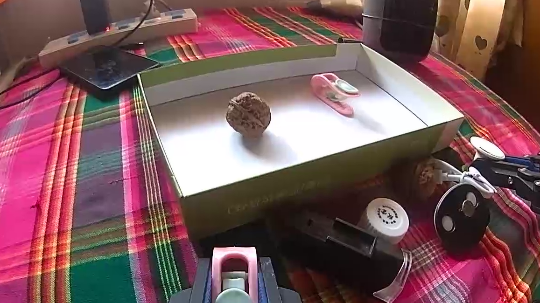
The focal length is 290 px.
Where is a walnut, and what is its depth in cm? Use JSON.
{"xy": [248, 114], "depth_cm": 19.2}
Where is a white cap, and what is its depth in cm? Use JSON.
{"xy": [385, 216], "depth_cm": 14.0}
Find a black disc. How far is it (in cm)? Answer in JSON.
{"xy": [462, 215], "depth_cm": 13.7}
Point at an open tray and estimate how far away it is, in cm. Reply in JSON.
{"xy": [308, 167], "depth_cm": 14.5}
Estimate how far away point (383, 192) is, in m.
0.174
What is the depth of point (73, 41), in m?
0.346
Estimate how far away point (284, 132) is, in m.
0.213
